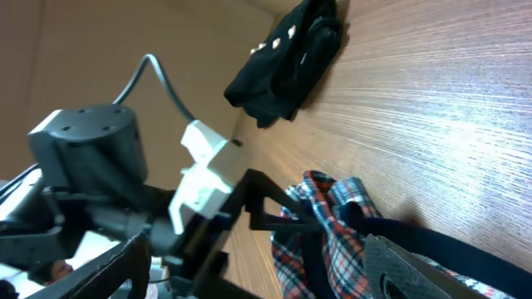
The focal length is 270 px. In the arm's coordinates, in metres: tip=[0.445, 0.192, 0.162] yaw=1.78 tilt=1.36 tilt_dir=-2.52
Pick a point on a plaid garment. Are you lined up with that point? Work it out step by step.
Plaid garment: at (327, 193)
Spot straight below the gripper: (478, 288)
Error right in the picture ≈ -0.088 m
Error up in the picture ≈ 0.099 m
Picture right, in the arm's axes = (cos(yaw), sin(yaw)) = (cos(1.78), sin(1.78)) = (-0.208, 0.978)
Picture up, in the arm's axes = (-sin(yaw), cos(yaw)) = (-0.978, -0.208)
Move = error right × picture right + error up × picture up = -0.088 × (-0.208, 0.978) + 0.099 × (-0.978, -0.208) = (-0.079, -0.107) m
Target = tip + move = (0.445, 0.192) + (-0.079, -0.107) = (0.366, 0.085) m
Distance to move = √((-0.079)² + (-0.107)²) = 0.133 m
Lined up (within 0.02 m)? 0.133 ≥ 0.02, so no
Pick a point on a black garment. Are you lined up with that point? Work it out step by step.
Black garment: at (300, 69)
Spot straight below the gripper: (478, 288)
Error right in the picture ≈ -0.129 m
Error up in the picture ≈ 0.368 m
Picture right, in the arm's axes = (cos(yaw), sin(yaw)) = (cos(1.78), sin(1.78)) = (-0.208, 0.978)
Picture up, in the arm's axes = (-sin(yaw), cos(yaw)) = (-0.978, -0.208)
Move = error right × picture right + error up × picture up = -0.129 × (-0.208, 0.978) + 0.368 × (-0.978, -0.208) = (-0.333, -0.203) m
Target = tip + move = (0.445, 0.192) + (-0.333, -0.203) = (0.112, -0.011) m
Distance to move = √((-0.333)² + (-0.203)²) = 0.390 m
Lined up (within 0.02 m)? 0.390 ≥ 0.02, so no
